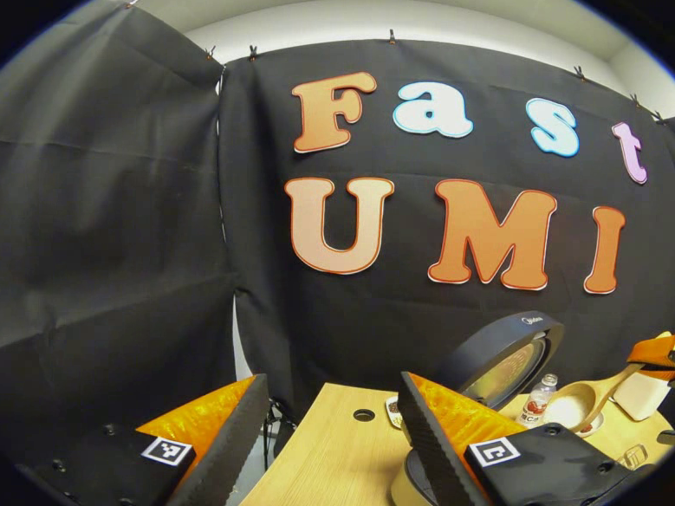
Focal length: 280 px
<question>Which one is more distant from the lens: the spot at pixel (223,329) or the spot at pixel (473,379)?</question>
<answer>the spot at pixel (223,329)</answer>
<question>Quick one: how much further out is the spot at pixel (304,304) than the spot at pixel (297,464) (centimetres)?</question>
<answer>49.8 cm</answer>
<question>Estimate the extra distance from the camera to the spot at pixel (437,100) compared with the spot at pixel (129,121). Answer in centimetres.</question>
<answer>21.5 cm</answer>
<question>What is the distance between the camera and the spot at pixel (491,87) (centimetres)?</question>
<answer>63.9 cm</answer>
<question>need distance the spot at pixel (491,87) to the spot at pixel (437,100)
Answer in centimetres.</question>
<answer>21.5 cm</answer>
